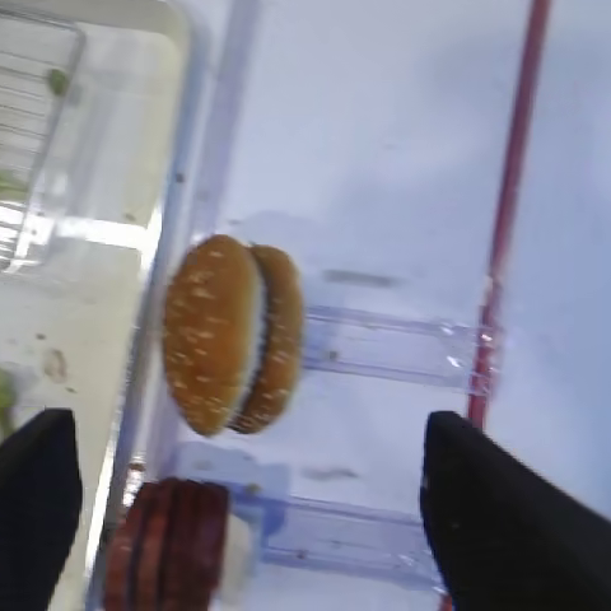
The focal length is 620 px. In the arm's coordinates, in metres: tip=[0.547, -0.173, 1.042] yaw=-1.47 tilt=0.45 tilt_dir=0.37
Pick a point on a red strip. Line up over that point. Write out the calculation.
Red strip: at (486, 355)
Where the gripper would land: (292, 381)
Error right in the picture ≈ 0.103 m
Error up in the picture ≈ 0.008 m
Picture right, in the arm's axes = (cos(yaw), sin(yaw)) = (cos(-1.47), sin(-1.47)) = (0.101, -0.995)
Picture up, in the arm's axes = (-sin(yaw), cos(yaw)) = (0.995, 0.101)
Move = error right * picture right + error up * picture up = 0.103 * (0.101, -0.995) + 0.008 * (0.995, 0.101) = (0.018, -0.102) m
Goal = tip + move = (0.547, -0.173) + (0.018, -0.102) = (0.565, -0.275) m
Length of the move = sqrt(0.018^2 + (-0.102)^2) = 0.104 m
Lined up before moving (within 0.02 m)? 0.104 >= 0.02, so no
